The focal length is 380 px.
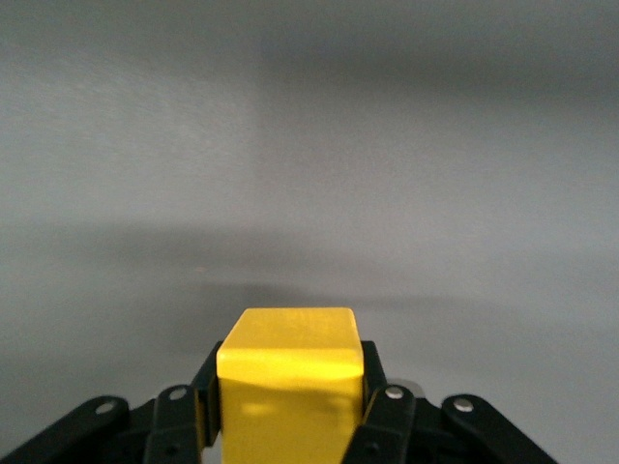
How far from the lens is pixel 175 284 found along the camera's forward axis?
294 millimetres

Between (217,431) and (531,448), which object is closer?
(531,448)

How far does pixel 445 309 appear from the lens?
295mm

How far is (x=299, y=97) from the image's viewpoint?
272 mm

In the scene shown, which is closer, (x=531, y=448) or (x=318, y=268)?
(x=531, y=448)

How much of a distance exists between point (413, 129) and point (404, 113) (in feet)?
0.042

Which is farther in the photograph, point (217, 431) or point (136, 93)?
point (136, 93)

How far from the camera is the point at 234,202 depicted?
284 mm

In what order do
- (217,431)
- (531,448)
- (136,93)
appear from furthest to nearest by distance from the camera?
(136,93) → (217,431) → (531,448)

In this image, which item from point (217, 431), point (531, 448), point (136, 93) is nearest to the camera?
point (531, 448)

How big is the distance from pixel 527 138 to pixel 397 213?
0.360 ft

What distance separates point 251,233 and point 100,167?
4.90 inches

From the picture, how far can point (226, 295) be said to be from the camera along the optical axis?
295 mm

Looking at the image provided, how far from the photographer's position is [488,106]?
0.272 metres

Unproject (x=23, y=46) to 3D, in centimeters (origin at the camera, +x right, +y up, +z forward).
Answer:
(-20.8, 13.5, 26.8)

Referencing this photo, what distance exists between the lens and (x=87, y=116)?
275 millimetres

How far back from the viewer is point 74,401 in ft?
1.014

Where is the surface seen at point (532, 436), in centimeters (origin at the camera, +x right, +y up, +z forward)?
(18.4, -17.0, 31.0)

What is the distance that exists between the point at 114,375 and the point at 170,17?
0.921 feet

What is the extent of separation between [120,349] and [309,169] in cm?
21.1

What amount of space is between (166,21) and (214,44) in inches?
1.46

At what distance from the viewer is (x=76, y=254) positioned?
0.291 m

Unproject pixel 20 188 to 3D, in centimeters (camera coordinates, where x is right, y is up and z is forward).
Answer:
(-22.3, 3.5, 28.3)
